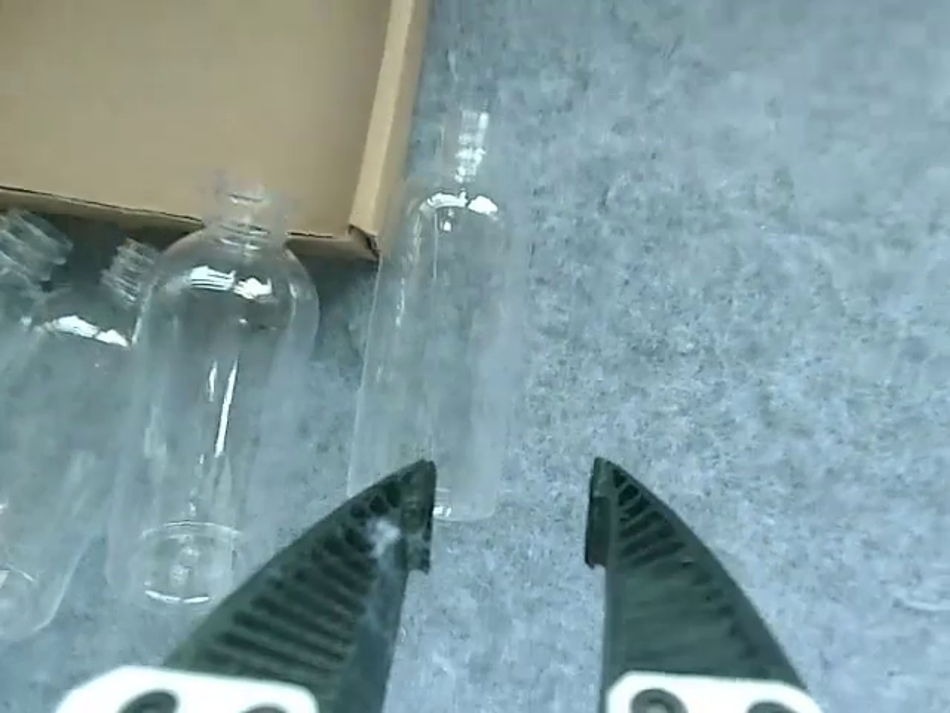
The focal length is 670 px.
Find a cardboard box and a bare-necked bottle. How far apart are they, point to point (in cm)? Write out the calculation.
Cardboard box: pixel (134, 100), depth ≈ 21.0 cm
Bare-necked bottle: pixel (229, 312), depth ≈ 16.0 cm
Offset in the image plane ≈ 8.5 cm
Depth offset = 21.0 − 16.0 = 5.0 cm
Total distance = √(offset in the image plane² + depth offset²) = √(8.5² + 5.0²) = 9.9 cm
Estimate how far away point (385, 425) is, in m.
0.205
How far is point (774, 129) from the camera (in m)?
0.211
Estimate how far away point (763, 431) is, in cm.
20.5
